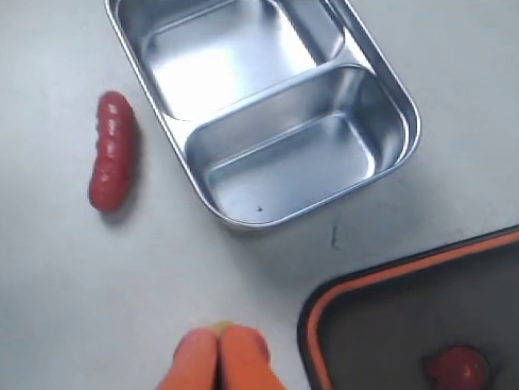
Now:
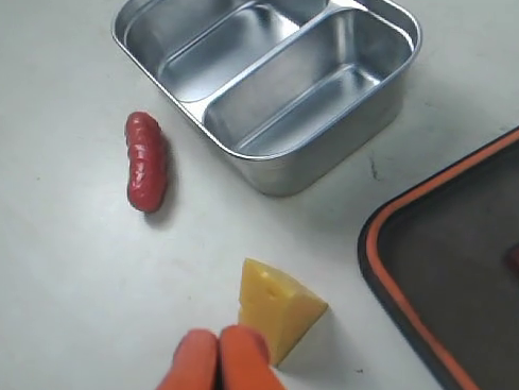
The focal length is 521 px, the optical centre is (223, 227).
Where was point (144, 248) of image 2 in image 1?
[94, 250]
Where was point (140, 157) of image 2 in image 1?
[109, 156]
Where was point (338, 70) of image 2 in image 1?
[329, 114]
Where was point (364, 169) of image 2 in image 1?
[326, 232]
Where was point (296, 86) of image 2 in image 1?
[285, 121]
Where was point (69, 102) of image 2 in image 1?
[35, 41]
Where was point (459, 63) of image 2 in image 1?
[440, 145]
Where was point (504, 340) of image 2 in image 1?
out of view
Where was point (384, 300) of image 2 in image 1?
[311, 375]
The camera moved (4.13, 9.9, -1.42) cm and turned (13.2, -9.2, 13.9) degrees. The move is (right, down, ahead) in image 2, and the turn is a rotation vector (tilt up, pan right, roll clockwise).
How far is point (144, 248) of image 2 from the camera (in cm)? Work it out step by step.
Same point in image 1: (94, 250)
Lens distortion: small
Without the rotation = (94, 250) rotated by (-13.2, 9.2, -13.9) degrees = (200, 392)
Parallax in y = 392 - 248 = 144 px
Pixels from centre = 392 - 227 = 165 px
Depth = (focal length * move down - pixels from centre * move ahead) / parallax = (521 * 9.9 - 165 * (-1.42)) / 144 = (5157.9 - (-234.3)) / 144 = 5392.2 / 144 = 37.4 cm
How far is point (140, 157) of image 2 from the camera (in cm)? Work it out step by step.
Same point in image 1: (109, 156)
Lens distortion: small
Without the rotation = (109, 156) rotated by (-13.2, 9.2, -13.9) degrees = (195, 295)
Parallax in y = 295 - 157 = 138 px
Pixels from centre = 295 - 227 = 68 px
Depth = (focal length * move down - pixels from centre * move ahead) / parallax = (521 * 9.9 - 68 * (-1.42)) / 138 = (5157.9 - (-96.56)) / 138 = 5254.46 / 138 = 38.1 cm
